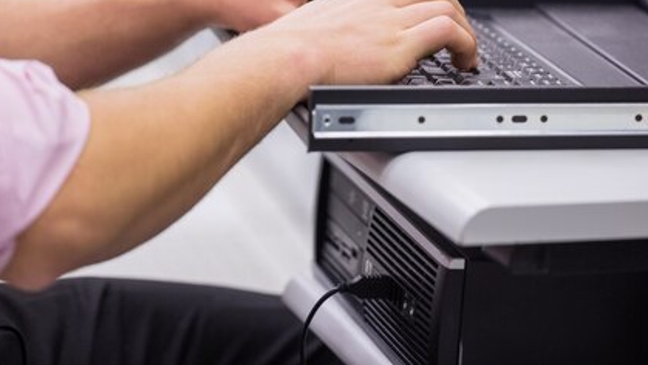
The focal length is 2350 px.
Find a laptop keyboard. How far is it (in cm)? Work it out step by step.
Location: (489, 65)
Edge pixels: (401, 81), (566, 81)
Size in the image = 566 - 401 = 165 px
True size ≈ 12.5 cm
Distance from the camera = focal length * true size / size in the image = 2350 * 12.5 / 165 = 178.0 cm
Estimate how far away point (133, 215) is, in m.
1.543
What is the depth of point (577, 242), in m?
1.528
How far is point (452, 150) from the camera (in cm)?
160.0
